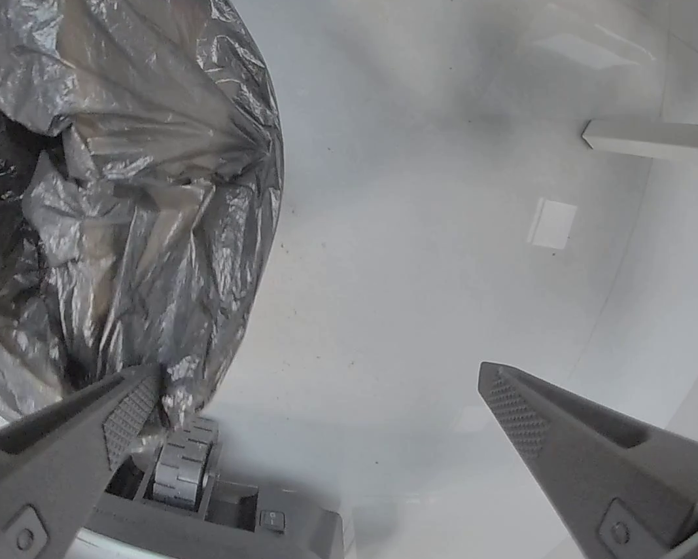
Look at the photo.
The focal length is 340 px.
<question>Which of pixel (425, 192) or pixel (290, 378) is the shorter distance from the camera?</question>
<answer>pixel (425, 192)</answer>
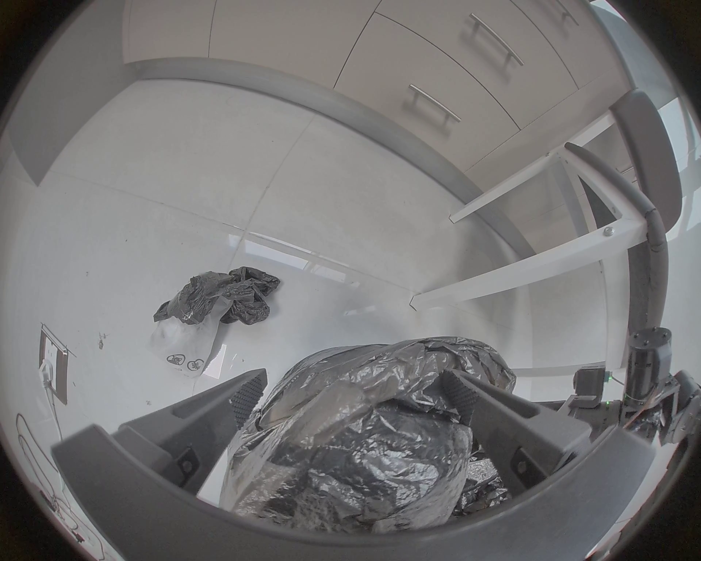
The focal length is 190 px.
<question>Which of pixel (341, 153) or pixel (299, 210) is the shorter distance from the camera?</question>
<answer>pixel (299, 210)</answer>
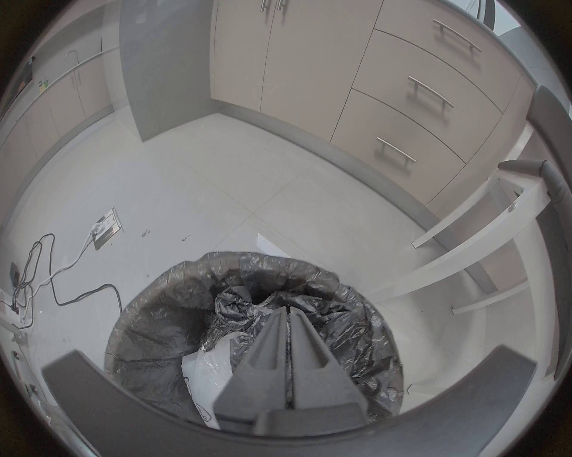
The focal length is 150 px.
<question>Which of pixel (263, 259) or pixel (397, 153) is the shorter distance from the camera?</question>
<answer>pixel (263, 259)</answer>
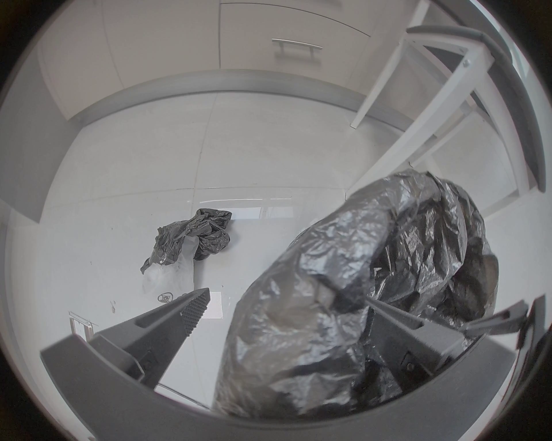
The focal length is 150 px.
<question>Which of pixel (170, 112) or pixel (351, 91) is the shorter distance from the camera?</question>
<answer>pixel (170, 112)</answer>
